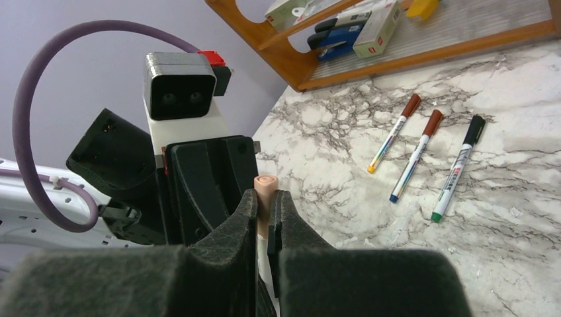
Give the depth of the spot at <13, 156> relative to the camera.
22.6 inches.
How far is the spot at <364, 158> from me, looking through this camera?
17.8 inches.
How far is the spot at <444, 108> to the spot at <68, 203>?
18.7 inches.
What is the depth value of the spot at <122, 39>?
24.6 inches.
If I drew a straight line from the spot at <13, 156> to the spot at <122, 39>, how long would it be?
12.9 inches.
